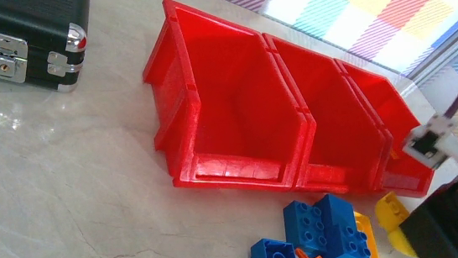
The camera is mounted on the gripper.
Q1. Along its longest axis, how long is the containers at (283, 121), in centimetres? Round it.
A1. About 38 cm

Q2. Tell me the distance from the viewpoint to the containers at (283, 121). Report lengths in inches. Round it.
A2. About 13 in

